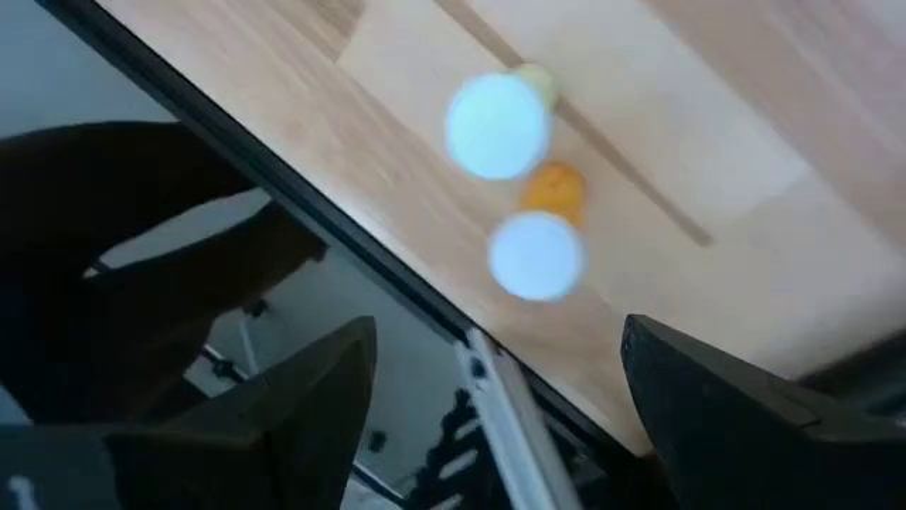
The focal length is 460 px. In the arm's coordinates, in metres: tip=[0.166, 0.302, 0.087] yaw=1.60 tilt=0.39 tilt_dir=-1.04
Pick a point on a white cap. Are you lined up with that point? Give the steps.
White cap: pixel (535, 252)
Spot straight below the gripper: (524, 281)
Gap right in the image ≈ 0.002 m
Gap up in the image ≈ 0.009 m
Image right, in the arm's axes = (cos(yaw), sin(yaw)) = (cos(1.60), sin(1.60)) = (-0.029, 1.000)
Image up, in the arm's axes = (-sin(yaw), cos(yaw)) = (-1.000, -0.029)
Move = gap right × image right + gap up × image up = 0.002 × (-0.029, 1.000) + 0.009 × (-1.000, -0.029) = (-0.009, 0.002) m
Target = tip + move = (0.166, 0.302) + (-0.009, 0.002) = (0.157, 0.304) m
Distance to move = √((-0.009)² + 0.002²) = 0.009 m
Lined up (within 0.02 m)? 0.009 < 0.02, so yes
